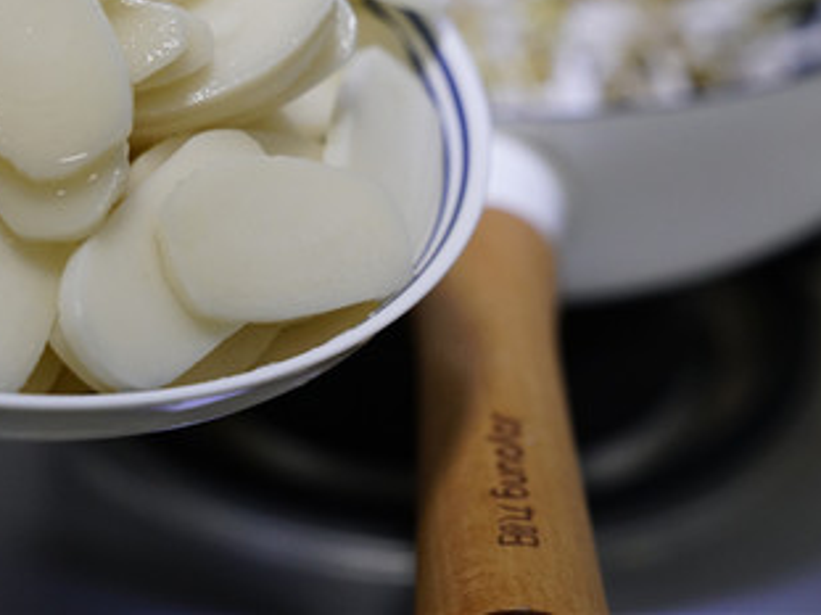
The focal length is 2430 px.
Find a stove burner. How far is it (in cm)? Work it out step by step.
Location: (621, 397)
Edge pixels: (83, 518), (817, 349)
Apparent span = sqrt((817 - 83)**2 + (518 - 349)**2) = 753 px
Actual span ~ 22.0 cm
Depth = focal length * actual span / apparent span = 2430 * 22.0 / 753 = 71.0 cm
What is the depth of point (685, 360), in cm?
73.7
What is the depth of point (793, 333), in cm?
75.0
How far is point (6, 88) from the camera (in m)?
0.516
